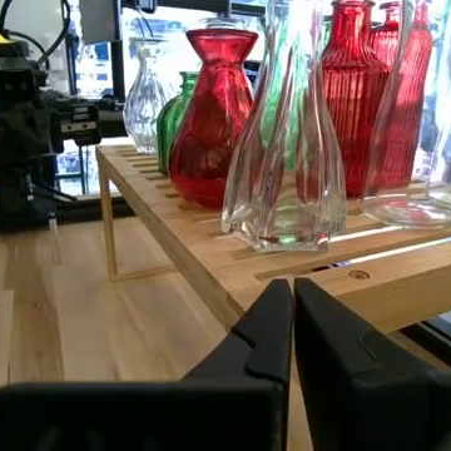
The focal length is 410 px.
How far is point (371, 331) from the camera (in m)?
0.07
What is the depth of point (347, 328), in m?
0.07
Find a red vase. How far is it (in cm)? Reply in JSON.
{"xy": [222, 100], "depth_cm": 24.0}
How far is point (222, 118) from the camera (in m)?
0.24
